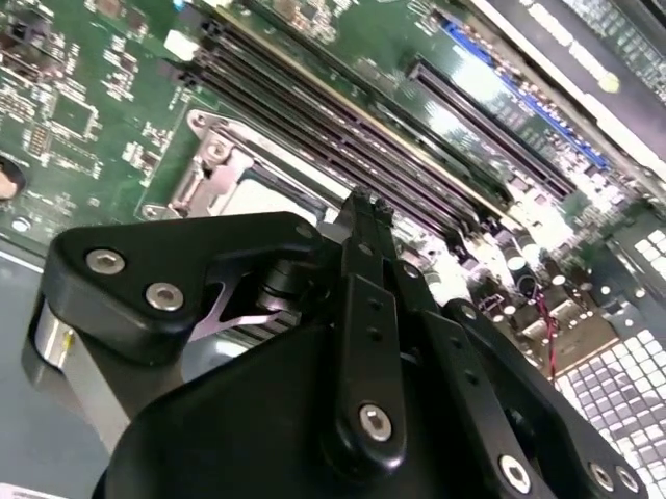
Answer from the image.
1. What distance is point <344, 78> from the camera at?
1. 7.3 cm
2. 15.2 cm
2
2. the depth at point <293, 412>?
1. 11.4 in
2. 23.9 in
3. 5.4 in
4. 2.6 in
4
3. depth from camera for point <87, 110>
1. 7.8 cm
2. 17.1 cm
2
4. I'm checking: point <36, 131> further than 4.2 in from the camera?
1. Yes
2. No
1
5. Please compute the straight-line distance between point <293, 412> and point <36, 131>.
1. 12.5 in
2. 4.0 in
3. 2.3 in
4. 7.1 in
4
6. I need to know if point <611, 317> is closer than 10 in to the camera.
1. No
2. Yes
2
